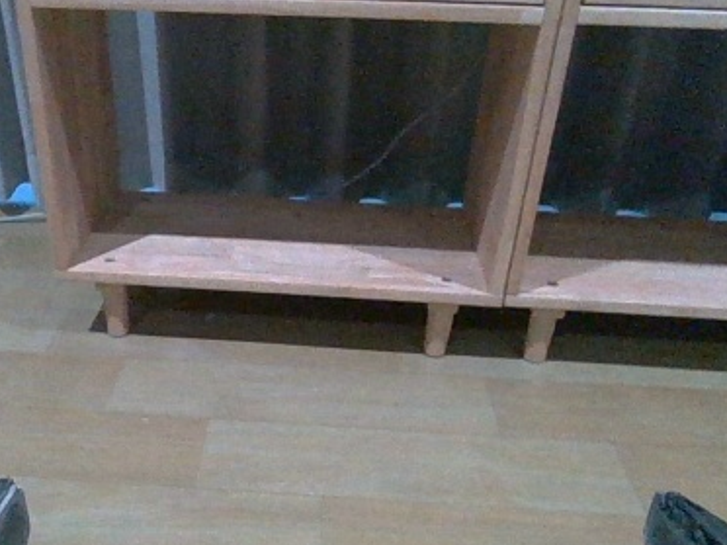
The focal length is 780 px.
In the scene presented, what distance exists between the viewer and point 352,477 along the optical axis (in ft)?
2.941

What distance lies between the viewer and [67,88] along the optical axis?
97.6 cm

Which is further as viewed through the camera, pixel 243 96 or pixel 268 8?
pixel 243 96

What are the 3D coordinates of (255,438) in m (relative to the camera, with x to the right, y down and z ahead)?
(-0.134, 0.205, 0.944)

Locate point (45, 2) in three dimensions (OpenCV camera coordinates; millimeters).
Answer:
(-353, -300, 858)

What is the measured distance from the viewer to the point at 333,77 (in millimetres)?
1223

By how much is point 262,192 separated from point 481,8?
0.535m

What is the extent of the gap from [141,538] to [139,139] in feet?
2.292

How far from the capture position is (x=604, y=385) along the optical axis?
1100 millimetres

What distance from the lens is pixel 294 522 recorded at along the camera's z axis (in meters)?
0.822

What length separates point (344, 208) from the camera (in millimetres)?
1267

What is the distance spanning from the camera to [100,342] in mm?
1092

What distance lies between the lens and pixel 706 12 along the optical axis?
89.9 cm

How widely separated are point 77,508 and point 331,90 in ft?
2.409

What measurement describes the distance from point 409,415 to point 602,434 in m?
0.244

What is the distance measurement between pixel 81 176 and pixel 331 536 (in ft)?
1.945

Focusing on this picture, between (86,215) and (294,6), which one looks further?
(86,215)

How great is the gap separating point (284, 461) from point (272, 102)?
59.2 cm

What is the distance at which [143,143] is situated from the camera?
4.117ft

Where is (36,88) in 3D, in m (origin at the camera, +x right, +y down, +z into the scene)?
(-0.388, -0.218, 0.906)

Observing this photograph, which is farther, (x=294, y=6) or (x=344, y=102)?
(x=344, y=102)
